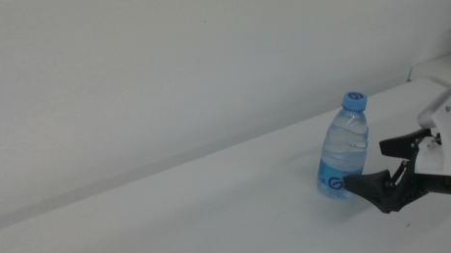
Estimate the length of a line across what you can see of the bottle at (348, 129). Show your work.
Physical span ≈ 15.6 cm
Edges: (335, 198), (356, 93)
Apparent span = √((356 − 335)² + (198 − 93)²) = 107 px
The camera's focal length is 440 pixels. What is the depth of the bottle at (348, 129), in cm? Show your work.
Distance = focal length × physical span ÷ apparent span = 440 × 15.6 ÷ 107 = 64.1 cm
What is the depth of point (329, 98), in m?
0.925
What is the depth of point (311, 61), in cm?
83.7
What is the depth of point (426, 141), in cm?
52.2
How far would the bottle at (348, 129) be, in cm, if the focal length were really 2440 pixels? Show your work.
Distance = focal length × physical span ÷ apparent span = 2440 × 15.6 ÷ 107 = 355.7 cm
